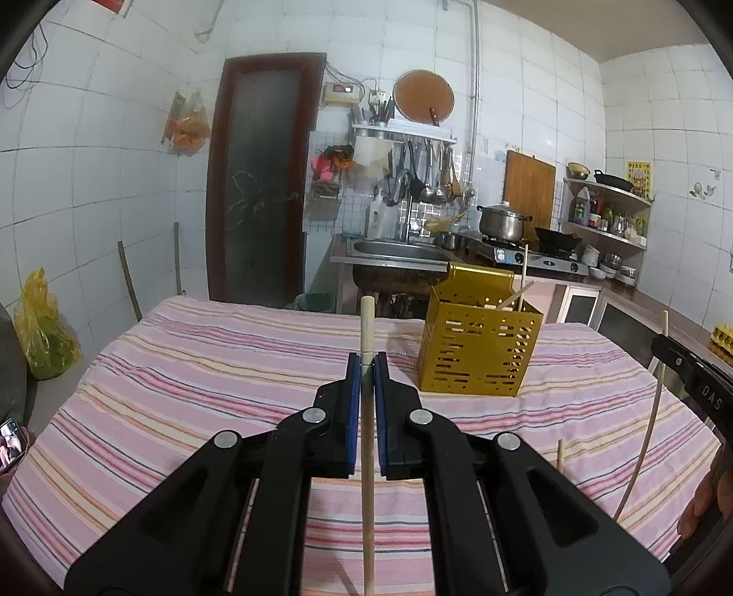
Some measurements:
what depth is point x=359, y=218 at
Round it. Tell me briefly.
1.6 meters, roughly.
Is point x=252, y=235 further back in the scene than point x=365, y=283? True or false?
True.
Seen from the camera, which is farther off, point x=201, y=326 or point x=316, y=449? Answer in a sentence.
That would be point x=201, y=326.
